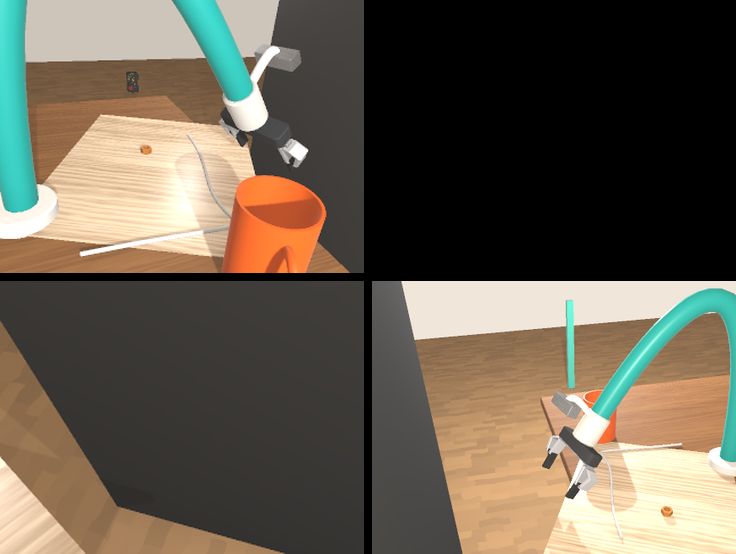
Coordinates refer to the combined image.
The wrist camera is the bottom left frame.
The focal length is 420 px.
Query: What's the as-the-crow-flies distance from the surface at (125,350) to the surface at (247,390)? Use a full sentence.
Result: The distance from the surface at (125,350) to the surface at (247,390) is 6.6 inches.
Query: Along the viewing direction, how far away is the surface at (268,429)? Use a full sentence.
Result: The surface at (268,429) has a depth from the camera of 23.6 inches.
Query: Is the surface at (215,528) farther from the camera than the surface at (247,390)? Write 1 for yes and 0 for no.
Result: 1
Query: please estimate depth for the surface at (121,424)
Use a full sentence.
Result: Along the camera's viewing axis, the surface at (121,424) is 29.6 inches out.
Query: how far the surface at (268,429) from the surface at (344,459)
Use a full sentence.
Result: A string stretched from the surface at (268,429) to the surface at (344,459) would measure 4.8 inches.
